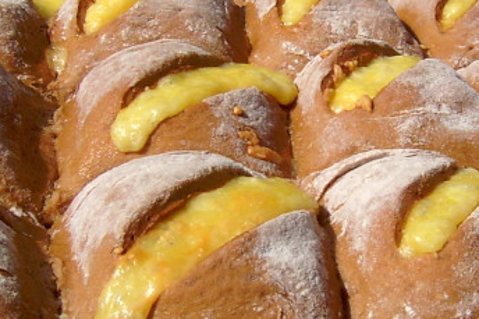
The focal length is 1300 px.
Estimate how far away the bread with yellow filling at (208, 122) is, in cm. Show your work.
Edges: (57, 131), (294, 97)
Actual size ~ 12.4 cm
Size in the image = sqrt((294 - 57)**2 + (131 - 97)**2) = 239 px
Distance = focal length * actual size / size in the image = 1300 * 12.4 / 239 = 67.4 cm
